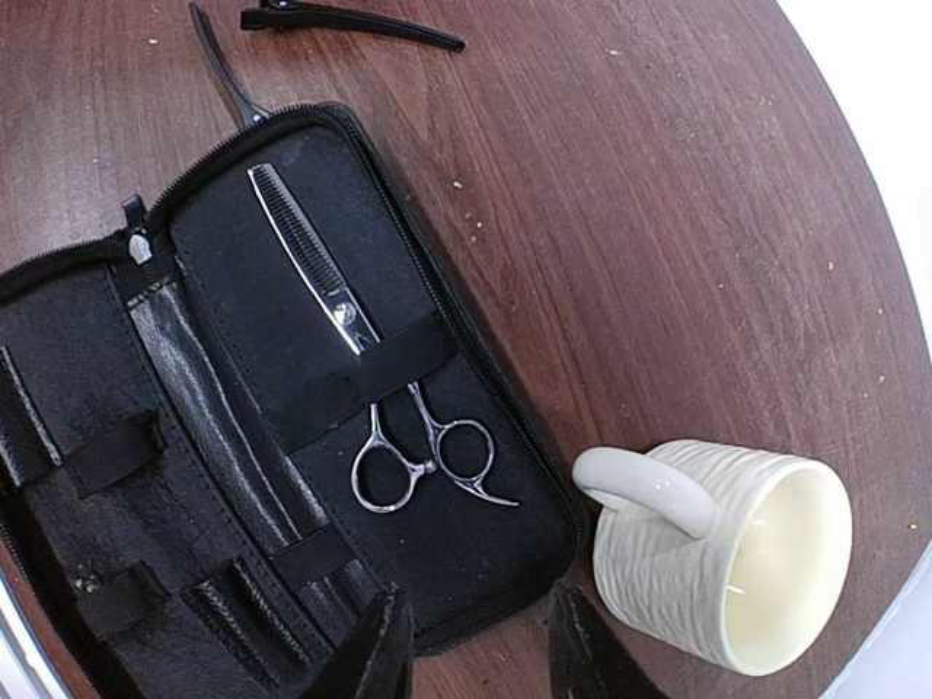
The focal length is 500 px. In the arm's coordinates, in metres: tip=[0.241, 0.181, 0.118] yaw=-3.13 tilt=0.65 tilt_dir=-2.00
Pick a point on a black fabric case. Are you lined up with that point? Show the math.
Black fabric case: pixel (201, 554)
Spot straight below the gripper: (406, 527)
Offset right in the picture ≈ -0.080 m
Offset up in the picture ≈ -0.011 m
Picture right, in the arm's axes = (cos(yaw), sin(yaw)) = (cos(-3.13), sin(-3.13)) = (-1.000, -0.012)
Picture up, in the arm's axes = (-sin(yaw), cos(yaw)) = (0.012, -1.000)
Move = offset right × picture right + offset up × picture up = -0.080 × (-1.000, -0.012) + (-0.011) × (0.012, -1.000) = (0.080, 0.012) m
Goal = tip + move = (0.241, 0.181) + (0.080, 0.012) = (0.321, 0.193) m
Length of the move = √(0.080² + 0.012²) = 0.081 m
Lined up (within 0.02 m)? 0.081 ≥ 0.02, so no
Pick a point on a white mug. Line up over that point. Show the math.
White mug: pixel (723, 554)
Spot straight below the gripper: (406, 527)
Offset right in the picture ≈ 0.097 m
Offset up in the picture ≈ -0.009 m
Picture right, in the arm's axes = (cos(yaw), sin(yaw)) = (cos(-3.13), sin(-3.13)) = (-1.000, -0.012)
Picture up, in the arm's axes = (-sin(yaw), cos(yaw)) = (0.012, -1.000)
Move = offset right × picture right + offset up × picture up = 0.097 × (-1.000, -0.012) + (-0.009) × (0.012, -1.000) = (-0.097, 0.008) m
Goal = tip + move = (0.241, 0.181) + (-0.097, 0.008) = (0.144, 0.189) m
Length of the move = √((-0.097)² + 0.008²) = 0.097 m
Lined up already (within 0.02 m)? 0.097 ≥ 0.02, so no
